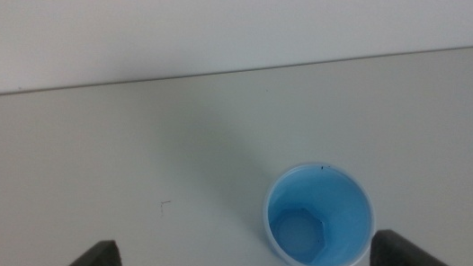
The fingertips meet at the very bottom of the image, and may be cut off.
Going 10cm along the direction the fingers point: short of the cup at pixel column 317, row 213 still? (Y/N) Y
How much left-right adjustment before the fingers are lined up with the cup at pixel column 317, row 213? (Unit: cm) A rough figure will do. Right by 6cm
